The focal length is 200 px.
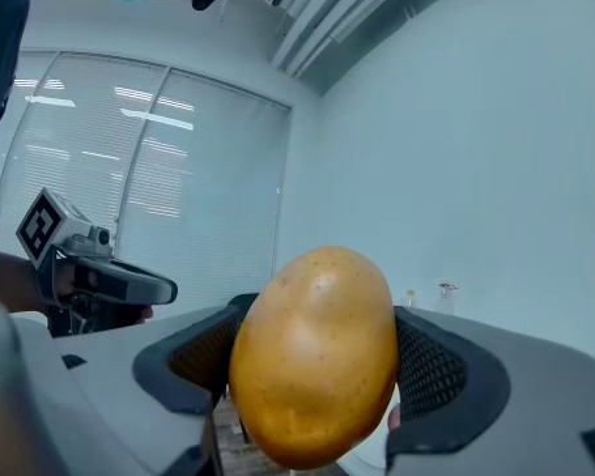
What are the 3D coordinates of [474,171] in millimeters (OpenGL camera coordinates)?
(670, 235, -555)

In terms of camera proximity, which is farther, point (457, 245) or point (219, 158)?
point (219, 158)

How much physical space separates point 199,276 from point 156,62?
1734 millimetres

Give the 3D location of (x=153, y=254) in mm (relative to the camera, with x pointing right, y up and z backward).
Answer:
(-966, -131, -1204)

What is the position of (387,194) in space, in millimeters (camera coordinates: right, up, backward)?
(470, 222, -946)

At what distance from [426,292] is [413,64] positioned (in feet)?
4.058

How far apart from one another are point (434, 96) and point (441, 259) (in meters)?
0.787

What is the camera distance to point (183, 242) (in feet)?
4.234

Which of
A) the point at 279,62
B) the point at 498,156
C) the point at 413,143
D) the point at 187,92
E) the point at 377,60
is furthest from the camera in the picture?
the point at 279,62

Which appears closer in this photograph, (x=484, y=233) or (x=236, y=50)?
(x=484, y=233)

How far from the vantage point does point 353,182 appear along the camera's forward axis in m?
1.197

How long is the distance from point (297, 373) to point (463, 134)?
38.25 inches

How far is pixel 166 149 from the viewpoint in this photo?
120.6cm

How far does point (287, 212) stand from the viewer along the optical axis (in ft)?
5.277

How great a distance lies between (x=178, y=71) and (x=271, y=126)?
3.047ft

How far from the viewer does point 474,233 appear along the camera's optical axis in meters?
0.562

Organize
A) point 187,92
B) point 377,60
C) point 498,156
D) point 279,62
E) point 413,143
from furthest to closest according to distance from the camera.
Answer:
point 279,62, point 187,92, point 377,60, point 413,143, point 498,156

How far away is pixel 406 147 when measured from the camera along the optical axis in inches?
33.33

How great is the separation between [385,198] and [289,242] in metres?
0.874

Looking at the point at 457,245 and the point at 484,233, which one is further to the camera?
the point at 457,245

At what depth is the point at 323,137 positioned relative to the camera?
158.7 cm

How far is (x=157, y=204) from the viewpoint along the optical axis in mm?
1204

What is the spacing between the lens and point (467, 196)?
23.02 inches
